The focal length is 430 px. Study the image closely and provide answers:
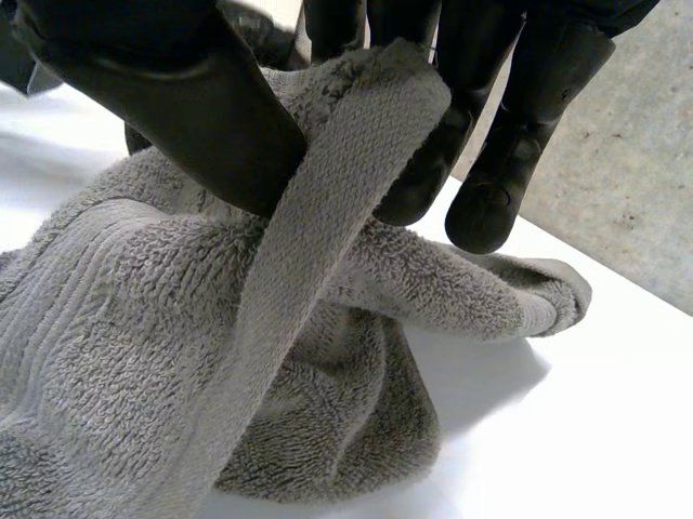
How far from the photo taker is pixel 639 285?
603mm

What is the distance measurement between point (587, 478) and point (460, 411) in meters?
0.087

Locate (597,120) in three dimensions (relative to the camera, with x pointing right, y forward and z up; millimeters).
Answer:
(365, 606, 195)

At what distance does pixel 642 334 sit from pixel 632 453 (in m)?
0.218

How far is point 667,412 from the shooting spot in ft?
1.174

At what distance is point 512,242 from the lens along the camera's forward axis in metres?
0.581

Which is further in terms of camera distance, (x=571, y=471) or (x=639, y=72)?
(x=639, y=72)

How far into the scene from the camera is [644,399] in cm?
36.2

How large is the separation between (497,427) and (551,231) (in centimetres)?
47.5

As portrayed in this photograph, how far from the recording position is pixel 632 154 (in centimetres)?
58.4

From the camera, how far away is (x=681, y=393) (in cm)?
39.2

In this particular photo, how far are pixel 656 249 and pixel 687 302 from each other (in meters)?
0.079

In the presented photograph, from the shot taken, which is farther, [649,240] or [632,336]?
[649,240]

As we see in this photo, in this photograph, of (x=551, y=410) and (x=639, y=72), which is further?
(x=639, y=72)

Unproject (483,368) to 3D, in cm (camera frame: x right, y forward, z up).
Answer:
(11.0, 33.2, -8.8)

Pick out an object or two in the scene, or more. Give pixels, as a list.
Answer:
- flat woven hem band (326, 227)

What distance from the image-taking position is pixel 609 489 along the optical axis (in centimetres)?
26.8

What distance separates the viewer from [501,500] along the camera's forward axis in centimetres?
23.9
